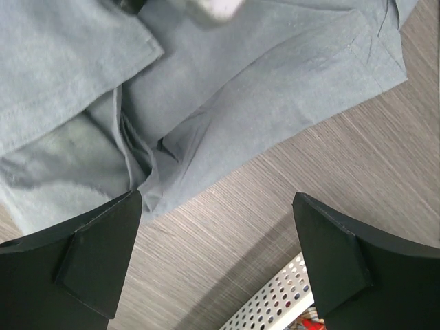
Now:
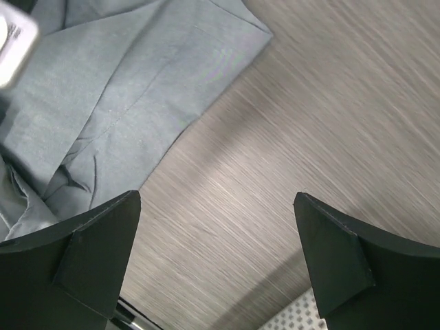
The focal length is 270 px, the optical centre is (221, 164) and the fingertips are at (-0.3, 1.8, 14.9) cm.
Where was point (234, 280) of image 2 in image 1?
[194, 280]
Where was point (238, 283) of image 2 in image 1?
[198, 283]
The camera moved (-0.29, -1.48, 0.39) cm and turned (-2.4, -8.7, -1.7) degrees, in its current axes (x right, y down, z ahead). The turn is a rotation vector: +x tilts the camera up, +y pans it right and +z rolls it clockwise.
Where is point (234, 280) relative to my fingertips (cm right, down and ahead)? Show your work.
Same point in image 1: (194, 280)
Lens distortion: small
Corrected for the turn = (194, 280) rotated by (2.4, 8.7, 1.7) degrees = (232, 266)
Shift in y = 266 - 280 = -14 px
Pixels from centre = 266 - 164 = 102 px
Depth = (focal length × move down - pixels from centre × move ahead) / shift = (270 × (-1.48) - 102 × 0.39) / (-14) = (-399.6 - 39.78) / (-14) = -439.38 / (-14) = 31.4 cm
Right of the camera = (x - centre x) × depth / focal length = (234 - 221) × 31.4 / 270 = 1.5 cm
Down from the camera = (y - centre y) × depth / focal length = (280 - 164) × 31.4 / 270 = 13.5 cm
From the fingertips = (right, down, depth) - fingertips = (1.5, 13.5, 31.4) - (-0.3, 1.8, 14.9) = (1.8, 11.7, 16.5) cm
Would closing now pinch that exact spot? no
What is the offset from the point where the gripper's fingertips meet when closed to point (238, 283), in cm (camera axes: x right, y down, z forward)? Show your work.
Same point in image 1: (198, 283)
Lens distortion: small
Corrected for the turn = (198, 283) rotated by (2.4, 8.7, 1.7) degrees = (236, 269)
Shift in y = 269 - 283 = -14 px
Pixels from centre = 269 - 164 = 105 px
Depth = (focal length × move down - pixels from centre × move ahead) / shift = (270 × (-1.48) - 105 × 0.39) / (-14) = (-399.6 - 40.95) / (-14) = -440.55 / (-14) = 31.5 cm
Right of the camera ≈ 2.1 cm
Down from the camera ≈ 14.0 cm
From the fingertips = (right, down, depth) - fingertips = (2.1, 14.0, 31.5) - (-0.3, 1.8, 14.9) = (2.4, 12.2, 16.6) cm
Would closing now pinch that exact spot? no
